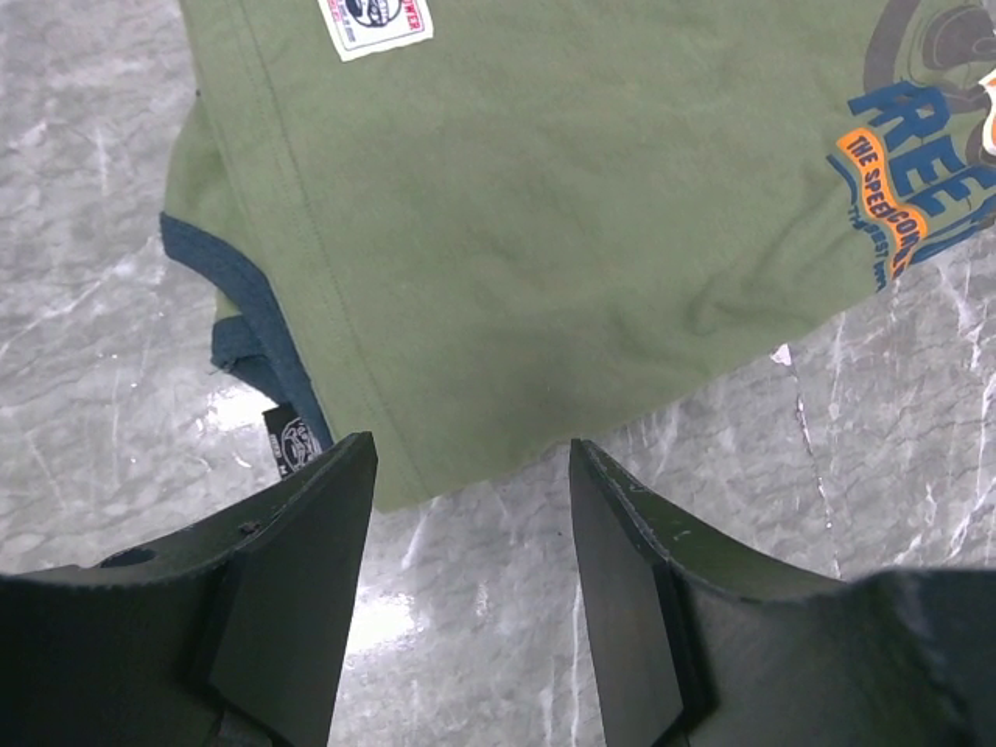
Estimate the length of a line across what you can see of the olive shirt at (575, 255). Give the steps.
Real span ≈ 32.6 cm
Edges: (168, 255), (932, 255)
Span in pixels = 932 - 168 = 764 px
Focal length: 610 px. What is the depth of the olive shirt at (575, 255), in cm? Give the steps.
Distance from the camera = focal length × real span / span in pixels = 610 × 32.6 / 764 = 26.0 cm
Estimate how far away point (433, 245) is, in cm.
25.2
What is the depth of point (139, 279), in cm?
25.7
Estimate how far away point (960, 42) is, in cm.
25.8
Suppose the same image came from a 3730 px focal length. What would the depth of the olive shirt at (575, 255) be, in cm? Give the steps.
Distance from the camera = focal length × real span / span in pixels = 3730 × 32.6 / 764 = 159.2 cm
